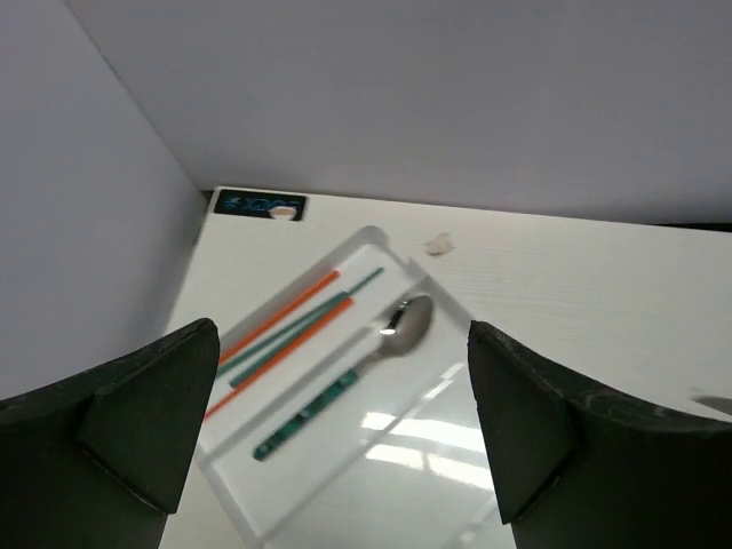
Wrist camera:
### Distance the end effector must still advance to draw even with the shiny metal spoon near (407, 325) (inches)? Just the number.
5.9

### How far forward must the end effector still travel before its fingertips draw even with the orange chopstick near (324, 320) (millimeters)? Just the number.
168

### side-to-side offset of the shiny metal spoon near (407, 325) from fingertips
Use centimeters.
right by 5.1

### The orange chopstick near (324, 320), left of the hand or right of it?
left

